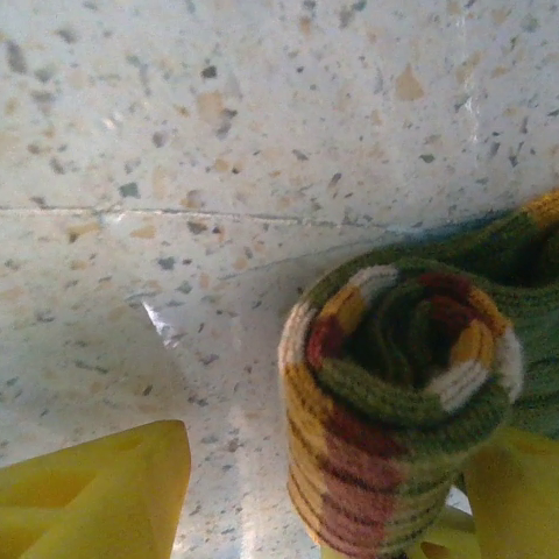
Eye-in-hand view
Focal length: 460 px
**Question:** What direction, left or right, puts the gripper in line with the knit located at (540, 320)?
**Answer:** right

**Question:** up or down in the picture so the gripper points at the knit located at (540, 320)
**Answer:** up

